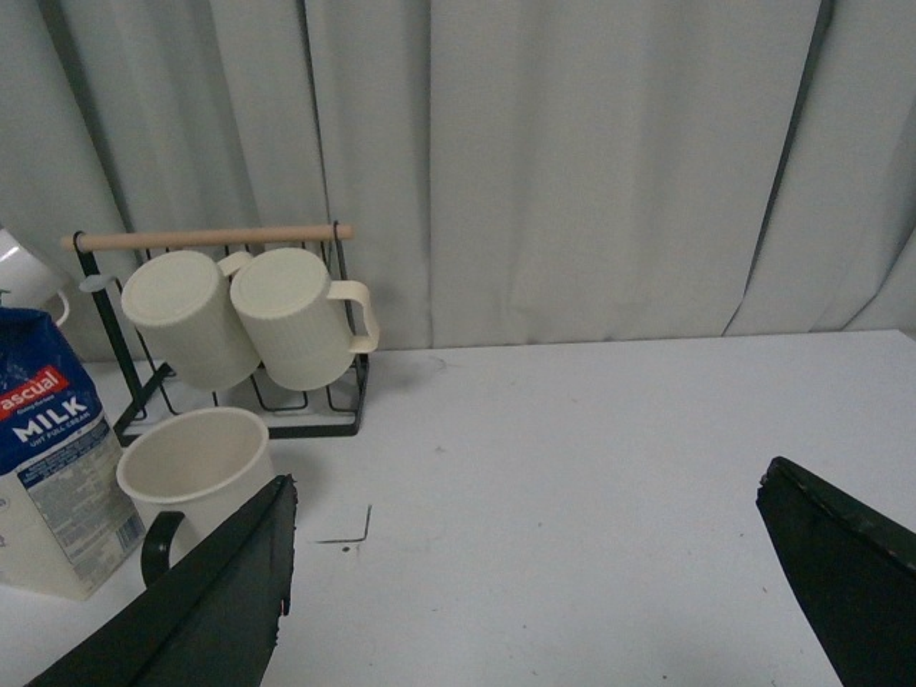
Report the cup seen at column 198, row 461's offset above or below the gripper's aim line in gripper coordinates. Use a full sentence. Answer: It's 21.3 cm down.
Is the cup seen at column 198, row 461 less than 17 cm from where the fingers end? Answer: nope
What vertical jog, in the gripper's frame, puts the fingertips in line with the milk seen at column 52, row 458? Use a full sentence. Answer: Go 15.6 cm down.
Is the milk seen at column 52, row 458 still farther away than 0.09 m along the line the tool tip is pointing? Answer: yep
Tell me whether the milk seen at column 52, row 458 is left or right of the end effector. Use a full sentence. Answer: The milk seen at column 52, row 458 lies to the gripper's left.
